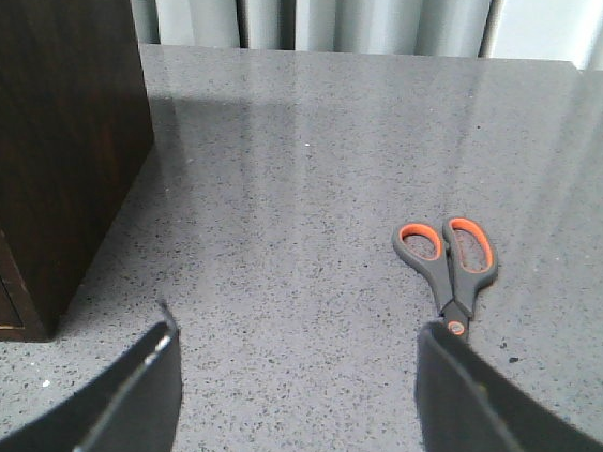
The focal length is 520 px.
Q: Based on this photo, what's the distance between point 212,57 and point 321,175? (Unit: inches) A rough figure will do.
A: Estimated: 12 in.
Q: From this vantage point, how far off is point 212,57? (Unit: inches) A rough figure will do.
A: I'd say 27 in.
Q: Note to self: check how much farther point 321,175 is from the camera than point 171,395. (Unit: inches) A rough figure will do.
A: The gap is 15 in.
